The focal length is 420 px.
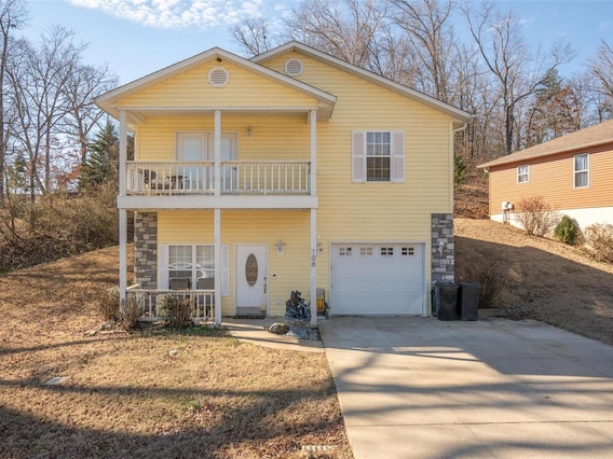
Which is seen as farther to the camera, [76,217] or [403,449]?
[76,217]

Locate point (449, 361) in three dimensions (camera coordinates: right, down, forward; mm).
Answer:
(2458, 2273, 7190)

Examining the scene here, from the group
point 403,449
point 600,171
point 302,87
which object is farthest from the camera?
point 600,171

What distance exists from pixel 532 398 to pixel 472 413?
1107 mm

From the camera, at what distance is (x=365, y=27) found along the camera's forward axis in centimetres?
2797

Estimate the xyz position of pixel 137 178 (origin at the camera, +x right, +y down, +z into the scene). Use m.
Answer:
(-4.05, -1.23, 9.92)

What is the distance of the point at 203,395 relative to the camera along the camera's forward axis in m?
5.46

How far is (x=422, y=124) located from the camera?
11355 millimetres

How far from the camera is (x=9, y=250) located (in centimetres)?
1577

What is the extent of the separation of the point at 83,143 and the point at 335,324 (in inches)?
899

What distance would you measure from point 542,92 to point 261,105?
3196cm

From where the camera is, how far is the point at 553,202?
1865 cm

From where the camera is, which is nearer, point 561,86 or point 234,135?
point 234,135

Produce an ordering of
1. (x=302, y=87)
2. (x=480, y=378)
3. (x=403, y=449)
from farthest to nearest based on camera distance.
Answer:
1. (x=302, y=87)
2. (x=480, y=378)
3. (x=403, y=449)

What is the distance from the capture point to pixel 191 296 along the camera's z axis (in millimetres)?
9606

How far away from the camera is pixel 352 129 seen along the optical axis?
11298 mm

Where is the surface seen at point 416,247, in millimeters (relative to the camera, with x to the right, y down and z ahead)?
(2998, 486, 11439)

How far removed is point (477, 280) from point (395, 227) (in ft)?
10.9

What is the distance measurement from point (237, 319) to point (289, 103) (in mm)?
5476

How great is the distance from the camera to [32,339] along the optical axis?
27.6 feet

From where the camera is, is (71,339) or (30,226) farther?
(30,226)

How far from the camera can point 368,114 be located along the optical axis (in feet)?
37.3

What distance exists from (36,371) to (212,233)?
526 cm
